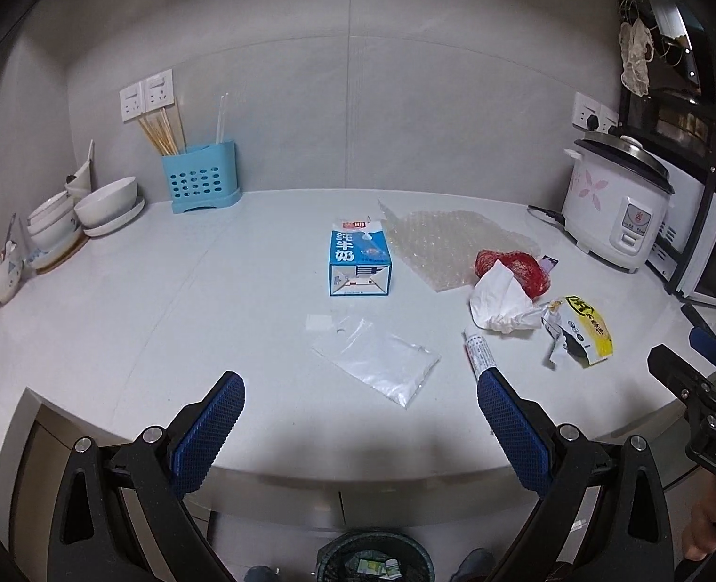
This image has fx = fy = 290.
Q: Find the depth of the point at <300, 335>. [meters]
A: Its depth is about 0.266 m.
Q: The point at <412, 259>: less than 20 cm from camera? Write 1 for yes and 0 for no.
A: 0
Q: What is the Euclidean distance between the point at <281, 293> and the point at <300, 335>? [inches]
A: Roughly 2.8 in in a straight line.
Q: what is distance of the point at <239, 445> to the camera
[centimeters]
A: The depth is 17.7 cm.
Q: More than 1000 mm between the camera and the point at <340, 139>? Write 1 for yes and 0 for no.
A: 0
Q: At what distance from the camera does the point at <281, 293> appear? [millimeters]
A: Looks like 315 mm.
